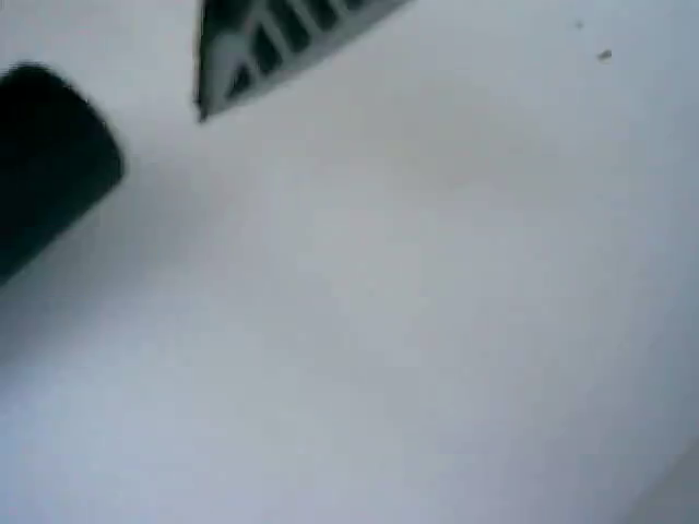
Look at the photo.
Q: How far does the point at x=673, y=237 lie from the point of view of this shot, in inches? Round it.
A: 6 inches
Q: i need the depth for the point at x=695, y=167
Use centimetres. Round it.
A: 13 centimetres
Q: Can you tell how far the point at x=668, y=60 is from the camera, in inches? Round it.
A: 5 inches
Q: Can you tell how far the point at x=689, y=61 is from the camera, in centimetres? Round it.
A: 12 centimetres
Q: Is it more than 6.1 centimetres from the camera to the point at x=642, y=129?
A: yep
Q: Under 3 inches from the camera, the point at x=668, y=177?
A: nope
